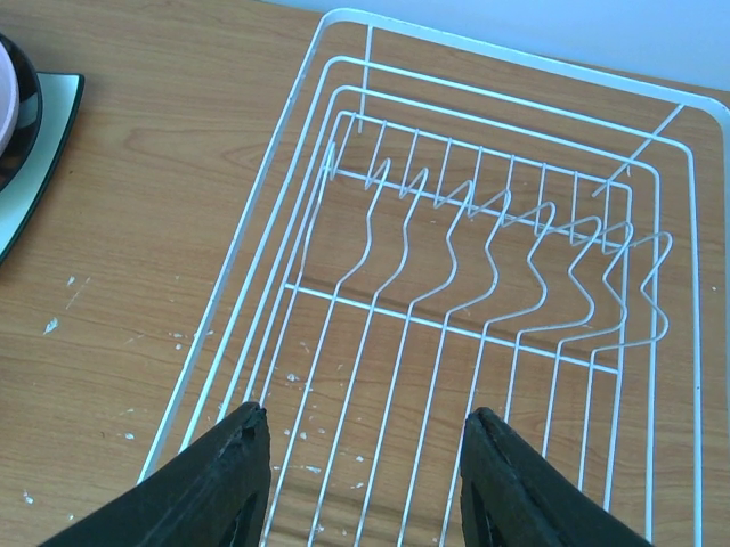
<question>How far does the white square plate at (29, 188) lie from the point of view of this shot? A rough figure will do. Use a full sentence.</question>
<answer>The distance between the camera and the white square plate at (29, 188) comes out to 14 inches.</answer>
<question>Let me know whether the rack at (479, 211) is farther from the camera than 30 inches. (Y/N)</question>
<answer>N.</answer>
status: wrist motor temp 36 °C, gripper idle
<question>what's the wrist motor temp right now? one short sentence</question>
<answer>The wrist motor is at 36 °C.</answer>
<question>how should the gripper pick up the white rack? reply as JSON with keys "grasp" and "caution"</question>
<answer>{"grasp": "close the fingers on the outer rim", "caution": "don't snag the fingers between the thin wires"}</answer>
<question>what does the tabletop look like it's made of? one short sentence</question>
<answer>It looks like wood or a wood-effect laminate.</answer>
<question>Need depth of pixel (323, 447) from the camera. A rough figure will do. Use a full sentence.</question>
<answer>The picture puts pixel (323, 447) at a depth of 13 inches.</answer>
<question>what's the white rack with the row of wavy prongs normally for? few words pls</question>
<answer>holding dishes while they drain</answer>
